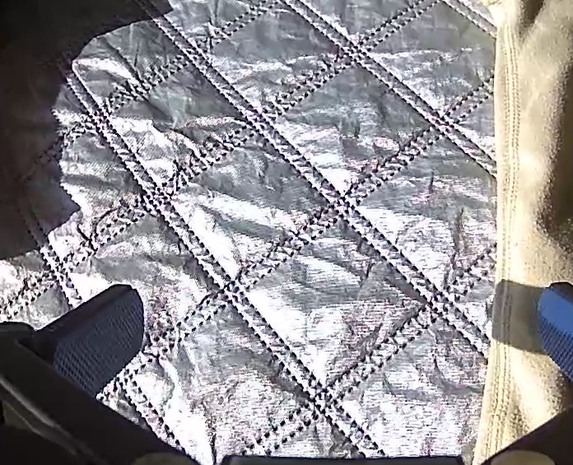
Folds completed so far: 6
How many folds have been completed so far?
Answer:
6 folds
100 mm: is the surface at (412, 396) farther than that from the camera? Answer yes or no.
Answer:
yes
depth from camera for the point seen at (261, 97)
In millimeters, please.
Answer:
approximately 246 mm
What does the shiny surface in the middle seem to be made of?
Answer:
Silvery, quilted fabric
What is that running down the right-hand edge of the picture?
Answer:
It is a strip of beige or cream fabric with a stitched seam.
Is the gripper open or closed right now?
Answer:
The gripper is open, with its two blue-tipped fingers spread wide apart.
